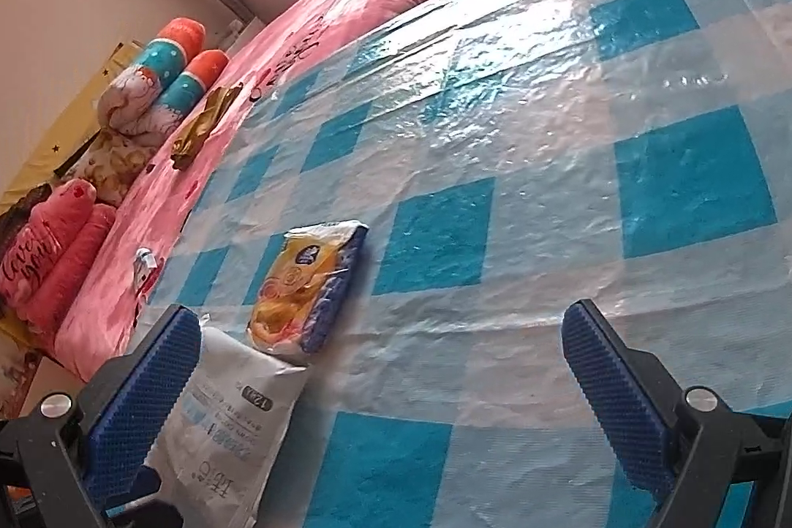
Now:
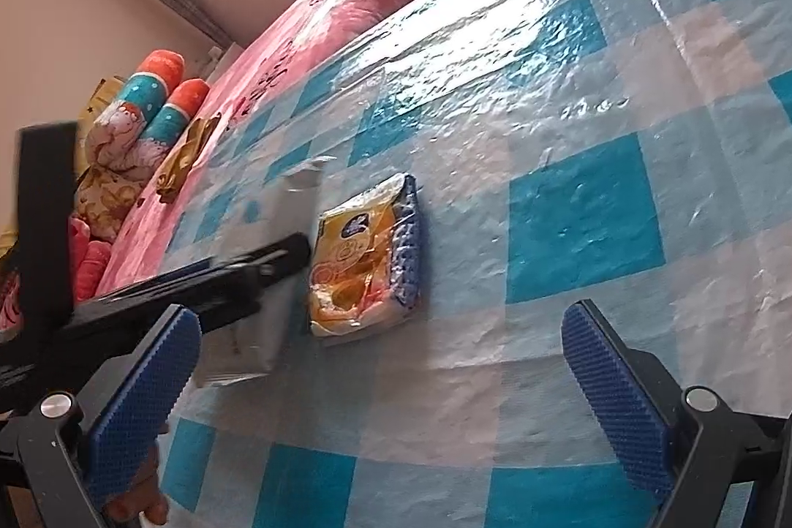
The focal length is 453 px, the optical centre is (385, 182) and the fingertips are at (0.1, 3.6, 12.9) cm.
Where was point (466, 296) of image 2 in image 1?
[576, 252]
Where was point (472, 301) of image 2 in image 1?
[585, 256]
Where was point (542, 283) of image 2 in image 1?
[660, 238]
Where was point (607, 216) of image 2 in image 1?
[718, 178]
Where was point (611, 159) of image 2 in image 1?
[717, 127]
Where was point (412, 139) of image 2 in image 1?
[497, 100]
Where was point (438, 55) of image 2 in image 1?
[516, 24]
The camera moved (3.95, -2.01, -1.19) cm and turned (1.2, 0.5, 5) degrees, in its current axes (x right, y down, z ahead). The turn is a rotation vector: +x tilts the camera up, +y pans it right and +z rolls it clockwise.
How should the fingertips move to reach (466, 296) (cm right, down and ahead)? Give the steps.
Same point in image 1: (576, 252)
Lens distortion: too large to triangulate
Estimated depth ≈ 16.1 cm
Right of the camera ≈ 3.0 cm
Down from the camera ≈ 4.2 cm
Offset = (right, down, depth) − fingertips = (3.0, 4.2, 16.1) − (0.1, 3.6, 12.9) = (2.9, 0.6, 3.2) cm
Between the fingers? no
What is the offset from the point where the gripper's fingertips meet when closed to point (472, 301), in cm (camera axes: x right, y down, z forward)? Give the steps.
Same point in image 1: (585, 256)
Lens distortion: too large to triangulate
Estimated depth ≈ 15.8 cm
Right of the camera ≈ 3.2 cm
Down from the camera ≈ 4.3 cm
Offset = (right, down, depth) − fingertips = (3.2, 4.3, 15.8) − (0.1, 3.6, 12.9) = (3.1, 0.7, 2.9) cm
Between the fingers? no
